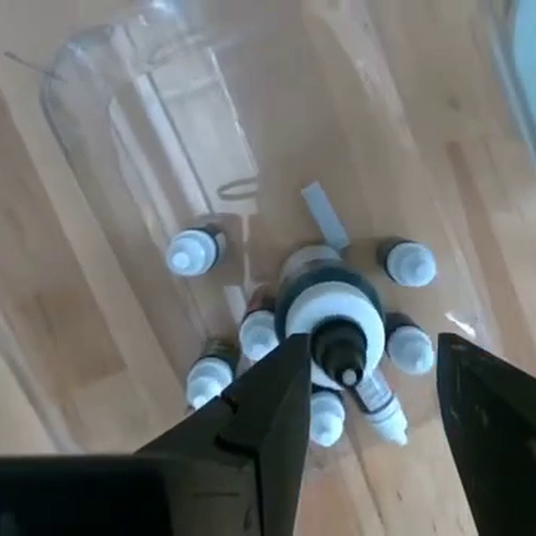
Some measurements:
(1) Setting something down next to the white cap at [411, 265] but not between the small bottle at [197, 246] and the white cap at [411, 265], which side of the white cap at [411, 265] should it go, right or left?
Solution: right
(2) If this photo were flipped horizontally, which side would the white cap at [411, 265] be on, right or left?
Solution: left
